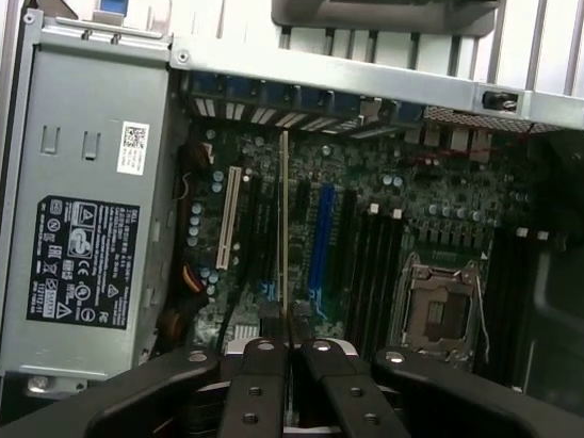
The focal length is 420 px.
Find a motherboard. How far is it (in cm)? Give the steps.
Position in the image: (391, 216)
Opposite edges: (187, 223), (489, 249)
Apparent size = sqrt((489 - 187)^2 + (249 - 223)^2) = 303 px
Actual size ≈ 27.3 cm
Depth = focal length * actual size / apparent size = 420 * 27.3 / 303 = 37.8 cm
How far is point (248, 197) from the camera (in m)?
0.358
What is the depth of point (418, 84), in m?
0.215
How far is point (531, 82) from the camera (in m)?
0.396
